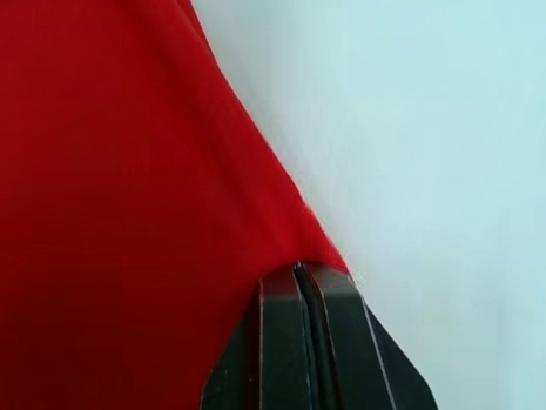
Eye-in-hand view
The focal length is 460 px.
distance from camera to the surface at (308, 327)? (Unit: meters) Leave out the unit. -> 0.067
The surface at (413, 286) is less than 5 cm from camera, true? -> no
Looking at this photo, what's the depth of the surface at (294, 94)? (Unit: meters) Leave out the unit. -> 0.101
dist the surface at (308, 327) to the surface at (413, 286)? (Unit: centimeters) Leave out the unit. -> 4.1
